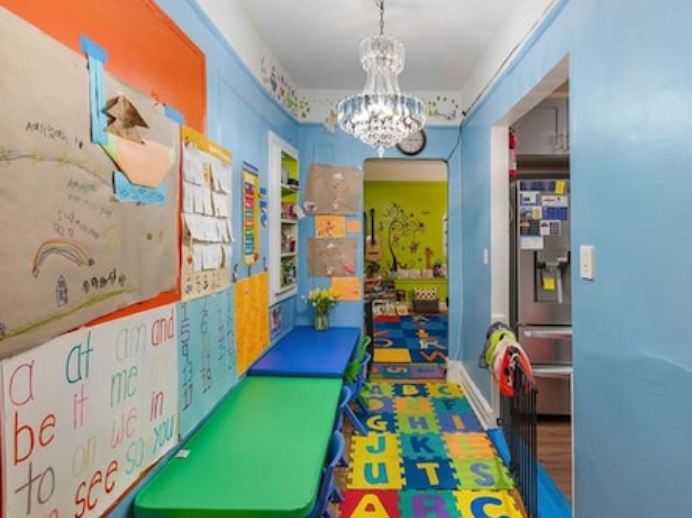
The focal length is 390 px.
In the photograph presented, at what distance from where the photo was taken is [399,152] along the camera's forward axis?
11.5 ft

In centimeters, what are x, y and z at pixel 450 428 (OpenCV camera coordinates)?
(75, 118, 275)

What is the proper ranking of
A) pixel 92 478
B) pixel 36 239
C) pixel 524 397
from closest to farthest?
pixel 36 239, pixel 92 478, pixel 524 397

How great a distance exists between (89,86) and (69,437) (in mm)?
859

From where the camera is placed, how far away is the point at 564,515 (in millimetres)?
1886

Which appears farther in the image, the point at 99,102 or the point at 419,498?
the point at 419,498

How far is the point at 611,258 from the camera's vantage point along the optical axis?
122 cm

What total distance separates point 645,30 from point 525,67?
0.95 metres

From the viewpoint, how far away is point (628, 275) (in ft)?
3.71

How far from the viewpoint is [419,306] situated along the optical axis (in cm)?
659

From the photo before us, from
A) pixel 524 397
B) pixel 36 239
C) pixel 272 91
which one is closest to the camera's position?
pixel 36 239

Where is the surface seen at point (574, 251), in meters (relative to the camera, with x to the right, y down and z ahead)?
(0.92, -0.03, 1.48)

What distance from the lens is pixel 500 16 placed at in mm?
2105

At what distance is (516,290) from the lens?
277cm

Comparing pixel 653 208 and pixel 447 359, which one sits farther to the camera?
pixel 447 359

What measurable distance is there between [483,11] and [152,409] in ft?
8.03

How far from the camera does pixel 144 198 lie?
1.28m

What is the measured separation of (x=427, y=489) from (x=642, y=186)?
1.83m

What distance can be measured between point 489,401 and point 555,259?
3.64 feet

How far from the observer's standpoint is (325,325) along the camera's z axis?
11.1 ft

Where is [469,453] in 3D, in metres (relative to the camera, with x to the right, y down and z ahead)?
(0.78, 1.20, 2.43)

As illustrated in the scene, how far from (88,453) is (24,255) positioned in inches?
21.3

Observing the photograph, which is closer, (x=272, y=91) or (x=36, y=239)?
(x=36, y=239)
